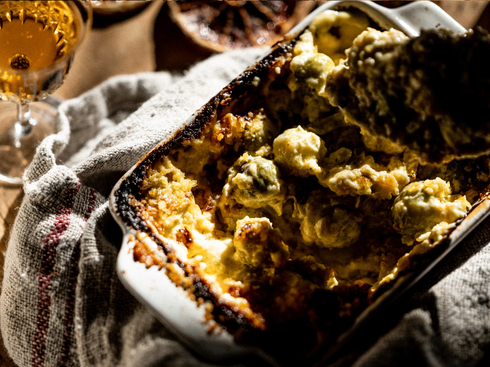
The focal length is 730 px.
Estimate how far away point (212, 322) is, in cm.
34.5
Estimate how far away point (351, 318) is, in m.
0.346
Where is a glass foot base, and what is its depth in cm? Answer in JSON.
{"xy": [4, 140], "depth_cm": 45.6}
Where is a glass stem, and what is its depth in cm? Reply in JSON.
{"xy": [22, 123], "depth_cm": 45.4}
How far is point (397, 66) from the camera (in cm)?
34.2
